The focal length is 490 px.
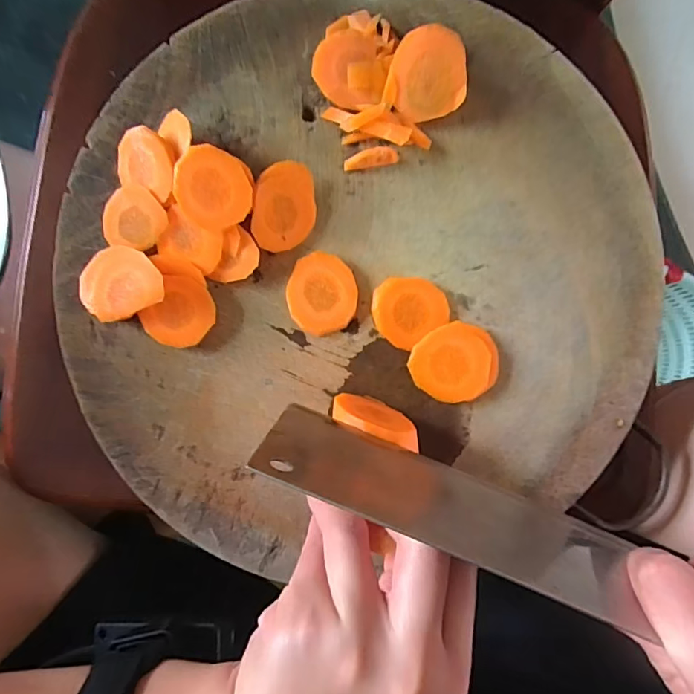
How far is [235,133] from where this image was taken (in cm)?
27.3

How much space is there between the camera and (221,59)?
0.273 meters

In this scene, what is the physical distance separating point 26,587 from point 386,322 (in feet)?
0.862

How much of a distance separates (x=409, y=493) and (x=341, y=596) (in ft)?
0.154

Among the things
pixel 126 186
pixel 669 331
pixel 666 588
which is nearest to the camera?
pixel 666 588

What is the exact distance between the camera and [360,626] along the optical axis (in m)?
0.177

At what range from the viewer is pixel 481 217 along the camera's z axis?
11.21 inches

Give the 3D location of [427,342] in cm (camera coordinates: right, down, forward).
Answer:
(4.5, -0.3, 27.1)

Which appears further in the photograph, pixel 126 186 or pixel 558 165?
pixel 558 165

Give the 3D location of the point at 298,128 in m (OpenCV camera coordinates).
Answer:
(-0.028, -0.124, 0.275)

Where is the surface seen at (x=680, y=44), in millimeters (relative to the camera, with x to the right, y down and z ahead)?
(626, -569, 912)

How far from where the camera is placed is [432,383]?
272 mm

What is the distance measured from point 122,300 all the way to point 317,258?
105 millimetres

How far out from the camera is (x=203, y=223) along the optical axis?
0.826 feet

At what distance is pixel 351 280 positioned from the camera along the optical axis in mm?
274

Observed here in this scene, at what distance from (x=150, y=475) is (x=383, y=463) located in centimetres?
14.0

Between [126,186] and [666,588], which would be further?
[126,186]

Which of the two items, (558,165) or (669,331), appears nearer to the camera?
(558,165)

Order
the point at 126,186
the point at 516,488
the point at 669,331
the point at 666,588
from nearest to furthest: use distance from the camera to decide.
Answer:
the point at 666,588, the point at 126,186, the point at 516,488, the point at 669,331

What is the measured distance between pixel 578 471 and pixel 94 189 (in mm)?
318

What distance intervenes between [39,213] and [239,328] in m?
0.154

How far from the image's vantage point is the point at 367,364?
0.279m

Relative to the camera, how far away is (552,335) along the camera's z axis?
0.284m
